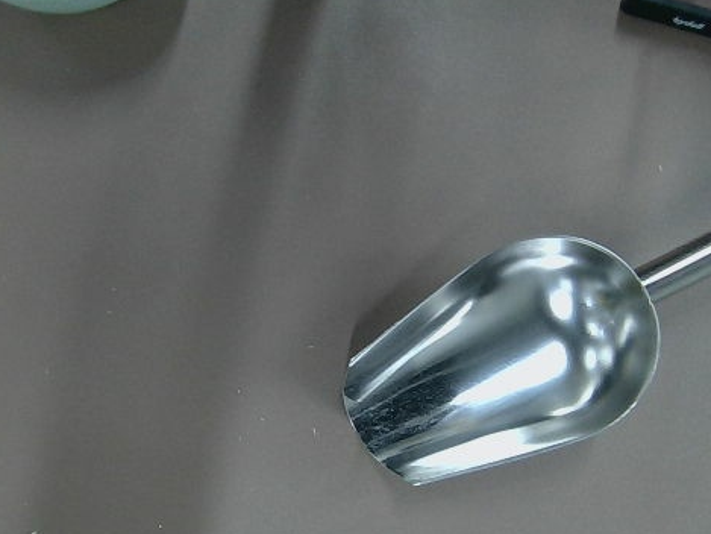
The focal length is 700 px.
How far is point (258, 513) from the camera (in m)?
0.360
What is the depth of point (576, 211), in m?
0.360
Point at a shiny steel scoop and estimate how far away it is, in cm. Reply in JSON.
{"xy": [504, 364], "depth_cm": 34.3}
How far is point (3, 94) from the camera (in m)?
0.358
